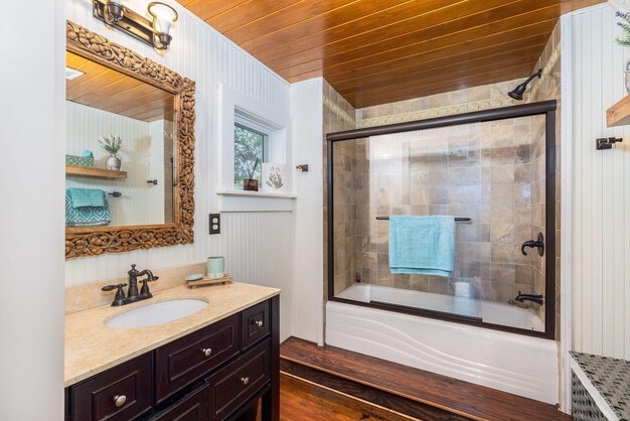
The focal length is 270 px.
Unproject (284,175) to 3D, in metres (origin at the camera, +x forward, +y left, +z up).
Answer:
(2.30, 0.26, 0.29)

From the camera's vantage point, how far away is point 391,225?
2.22 meters

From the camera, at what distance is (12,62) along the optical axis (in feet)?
1.20

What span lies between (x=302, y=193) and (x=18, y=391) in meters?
2.06

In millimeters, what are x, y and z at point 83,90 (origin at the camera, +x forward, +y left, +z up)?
(1125, 956, 496)

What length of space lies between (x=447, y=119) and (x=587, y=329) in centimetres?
148

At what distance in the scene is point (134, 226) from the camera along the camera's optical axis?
4.23 feet

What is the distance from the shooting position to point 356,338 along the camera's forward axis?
2.17 m

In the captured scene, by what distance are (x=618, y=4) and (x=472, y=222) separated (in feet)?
5.22

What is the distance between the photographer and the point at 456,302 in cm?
210

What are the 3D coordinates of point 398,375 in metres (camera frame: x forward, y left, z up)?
(1.86, -0.56, -1.11)

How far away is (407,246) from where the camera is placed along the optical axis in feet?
7.10

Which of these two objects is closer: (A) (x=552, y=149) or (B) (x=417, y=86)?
(A) (x=552, y=149)

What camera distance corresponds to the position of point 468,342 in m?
1.83

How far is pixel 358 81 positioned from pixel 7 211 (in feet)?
8.04

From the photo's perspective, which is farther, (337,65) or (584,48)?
(337,65)

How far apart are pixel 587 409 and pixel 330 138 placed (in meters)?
2.18

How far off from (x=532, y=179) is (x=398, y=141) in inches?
44.0

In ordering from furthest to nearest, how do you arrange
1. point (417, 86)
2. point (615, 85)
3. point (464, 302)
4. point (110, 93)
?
point (417, 86) → point (464, 302) → point (615, 85) → point (110, 93)

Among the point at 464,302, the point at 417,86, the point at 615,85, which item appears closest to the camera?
the point at 615,85

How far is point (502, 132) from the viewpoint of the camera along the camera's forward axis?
2385 mm

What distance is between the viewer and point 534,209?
215cm

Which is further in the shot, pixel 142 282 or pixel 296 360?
pixel 296 360
